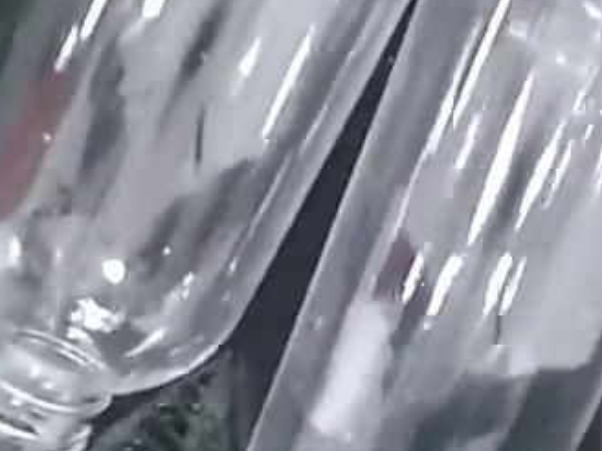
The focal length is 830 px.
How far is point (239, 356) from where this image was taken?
0.467 ft

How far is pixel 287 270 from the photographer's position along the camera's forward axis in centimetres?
13.6

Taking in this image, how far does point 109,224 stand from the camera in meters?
0.12

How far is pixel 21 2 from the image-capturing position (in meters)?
0.13

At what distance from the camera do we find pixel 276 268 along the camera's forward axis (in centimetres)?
13.6
